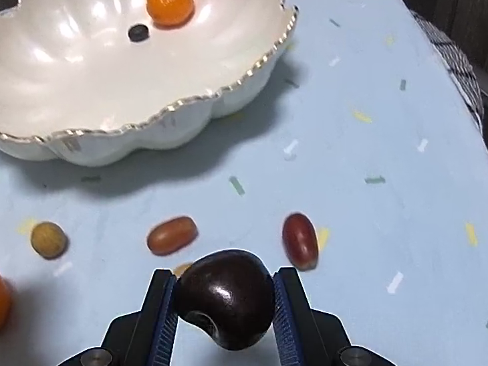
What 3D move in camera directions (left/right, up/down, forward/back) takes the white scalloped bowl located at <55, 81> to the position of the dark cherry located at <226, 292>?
Right 6.2 in / down 4.6 in / back 9.8 in.
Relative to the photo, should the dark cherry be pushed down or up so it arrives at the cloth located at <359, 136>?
Up.
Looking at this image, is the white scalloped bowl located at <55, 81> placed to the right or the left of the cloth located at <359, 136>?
Left.
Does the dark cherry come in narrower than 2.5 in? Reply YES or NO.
YES.
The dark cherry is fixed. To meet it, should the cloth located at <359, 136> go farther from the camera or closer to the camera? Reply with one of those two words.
Closer.
